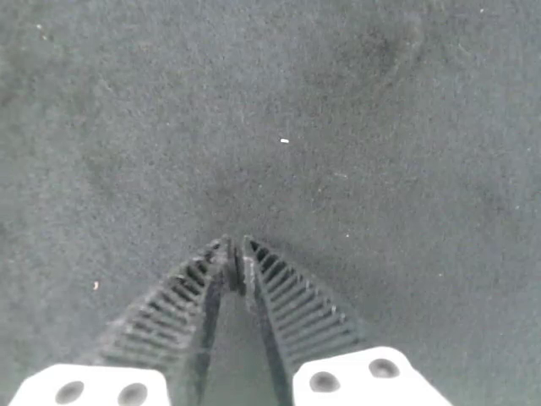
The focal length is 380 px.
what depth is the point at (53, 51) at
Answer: 11.5 cm
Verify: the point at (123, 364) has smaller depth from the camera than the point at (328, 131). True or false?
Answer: true
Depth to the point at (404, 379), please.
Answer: 7.4 cm
